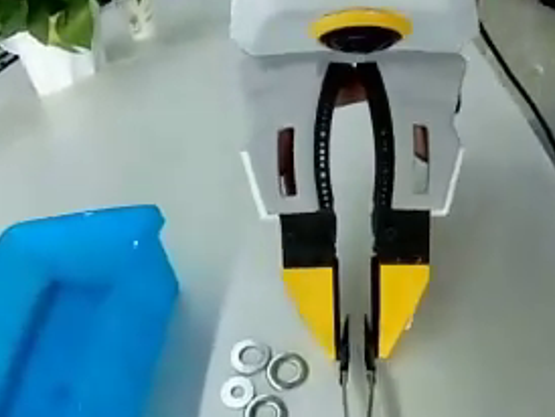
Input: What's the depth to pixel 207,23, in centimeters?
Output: 75.3 cm.
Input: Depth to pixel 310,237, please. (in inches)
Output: 6.6 in.
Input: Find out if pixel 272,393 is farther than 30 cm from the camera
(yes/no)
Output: No.
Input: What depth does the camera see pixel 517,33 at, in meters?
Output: 2.960 m.
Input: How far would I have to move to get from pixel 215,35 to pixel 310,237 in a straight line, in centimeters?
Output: 58.7 cm.
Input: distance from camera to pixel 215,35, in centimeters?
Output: 65.8 cm.
